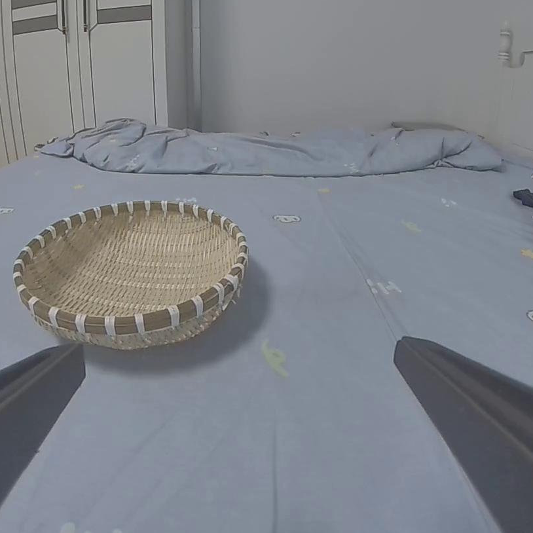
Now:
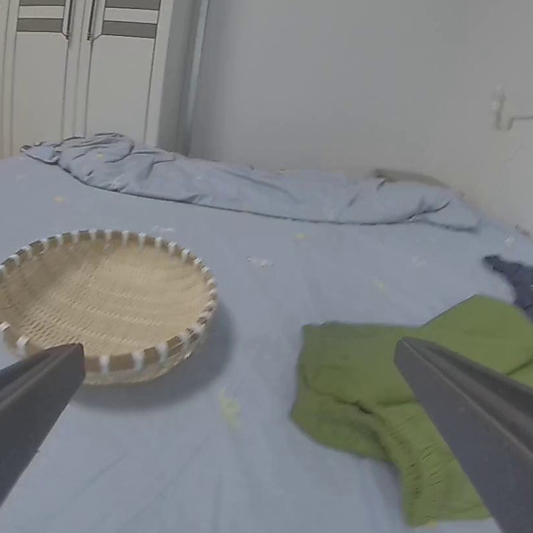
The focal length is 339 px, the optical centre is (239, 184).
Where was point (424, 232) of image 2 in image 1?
[449, 175]
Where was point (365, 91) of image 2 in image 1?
[370, 45]
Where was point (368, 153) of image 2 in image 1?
[381, 108]
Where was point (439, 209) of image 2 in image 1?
[461, 152]
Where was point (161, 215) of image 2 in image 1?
[181, 188]
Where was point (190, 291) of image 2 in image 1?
[219, 251]
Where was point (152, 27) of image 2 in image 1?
[147, 9]
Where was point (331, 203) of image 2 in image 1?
[351, 156]
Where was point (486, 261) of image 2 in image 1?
[515, 197]
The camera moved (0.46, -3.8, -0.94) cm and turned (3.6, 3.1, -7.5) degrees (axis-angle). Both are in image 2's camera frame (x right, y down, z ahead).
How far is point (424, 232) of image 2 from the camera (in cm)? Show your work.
Same point in image 1: (449, 175)
Lens distortion: too large to triangulate
Estimated depth ≈ 96.9 cm
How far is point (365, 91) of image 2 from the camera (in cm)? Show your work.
Same point in image 1: (370, 45)
Lens distortion: too large to triangulate
Estimated depth ≈ 186.5 cm
